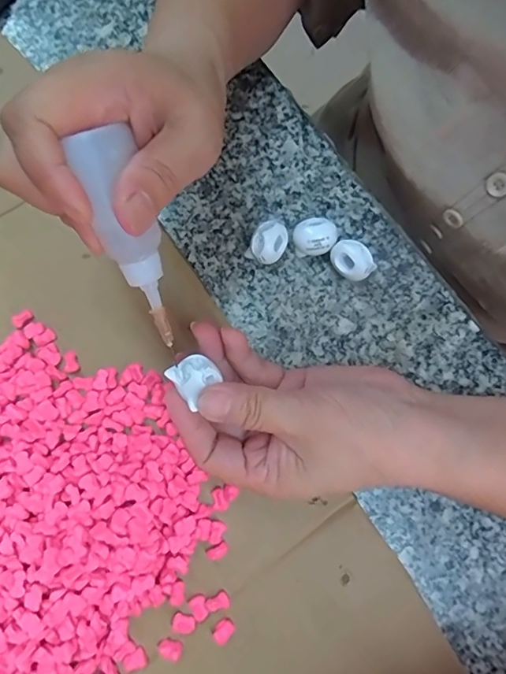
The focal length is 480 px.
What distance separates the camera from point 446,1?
0.720ft

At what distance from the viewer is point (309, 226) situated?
0.939 feet

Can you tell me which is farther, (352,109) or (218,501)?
(352,109)

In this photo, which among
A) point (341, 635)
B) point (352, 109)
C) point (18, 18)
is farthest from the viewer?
point (352, 109)

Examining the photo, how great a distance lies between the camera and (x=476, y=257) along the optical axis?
29.1cm

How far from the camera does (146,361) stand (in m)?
0.292

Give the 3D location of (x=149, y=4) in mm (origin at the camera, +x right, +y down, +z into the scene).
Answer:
(-74, -236, 342)

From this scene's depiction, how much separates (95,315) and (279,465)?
0.143m

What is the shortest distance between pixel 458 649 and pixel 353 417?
0.146 meters

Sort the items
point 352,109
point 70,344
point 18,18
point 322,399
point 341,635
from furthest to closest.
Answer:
point 352,109
point 18,18
point 70,344
point 341,635
point 322,399

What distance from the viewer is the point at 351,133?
44.7 centimetres

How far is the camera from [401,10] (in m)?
0.254

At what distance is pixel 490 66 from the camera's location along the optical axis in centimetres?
22.2

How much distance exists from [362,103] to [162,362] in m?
0.328

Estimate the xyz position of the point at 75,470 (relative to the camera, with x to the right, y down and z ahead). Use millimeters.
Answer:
(-92, 69, 250)

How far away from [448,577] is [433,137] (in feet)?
0.774

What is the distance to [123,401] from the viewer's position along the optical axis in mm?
268

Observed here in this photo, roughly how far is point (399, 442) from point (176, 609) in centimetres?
14.6

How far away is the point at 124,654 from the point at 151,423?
0.118m

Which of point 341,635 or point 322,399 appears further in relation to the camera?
point 341,635

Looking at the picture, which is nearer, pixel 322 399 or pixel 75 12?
pixel 322 399

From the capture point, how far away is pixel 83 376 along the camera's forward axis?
274mm

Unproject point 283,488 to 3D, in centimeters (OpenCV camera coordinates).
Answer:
(1.4, 7.2, 22.8)
